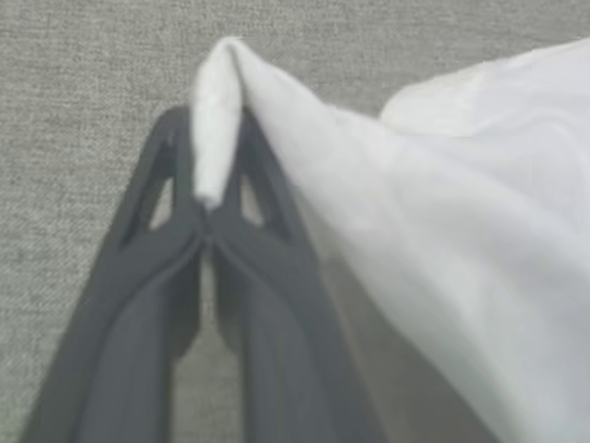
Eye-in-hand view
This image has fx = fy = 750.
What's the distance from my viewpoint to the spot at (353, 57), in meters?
0.204m
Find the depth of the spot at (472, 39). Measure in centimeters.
21.6cm
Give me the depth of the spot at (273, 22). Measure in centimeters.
20.5cm
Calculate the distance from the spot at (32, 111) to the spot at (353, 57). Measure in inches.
3.4in
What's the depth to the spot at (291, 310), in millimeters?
74mm
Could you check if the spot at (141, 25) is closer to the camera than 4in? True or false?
False
